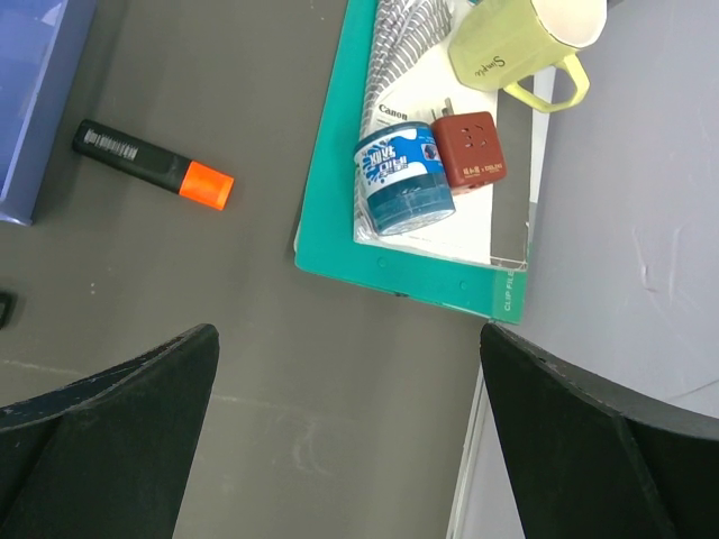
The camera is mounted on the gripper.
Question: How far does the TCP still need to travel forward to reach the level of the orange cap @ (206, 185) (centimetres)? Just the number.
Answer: 17.4

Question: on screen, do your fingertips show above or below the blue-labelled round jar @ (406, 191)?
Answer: below

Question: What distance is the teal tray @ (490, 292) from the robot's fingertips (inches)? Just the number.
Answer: 11.9

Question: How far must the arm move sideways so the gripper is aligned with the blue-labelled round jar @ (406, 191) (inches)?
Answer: 1.5 to the right

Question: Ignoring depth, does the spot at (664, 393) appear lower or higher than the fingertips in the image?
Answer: lower

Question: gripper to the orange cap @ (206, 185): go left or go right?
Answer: left

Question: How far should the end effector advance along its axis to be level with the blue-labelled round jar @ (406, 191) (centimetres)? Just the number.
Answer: 16.9

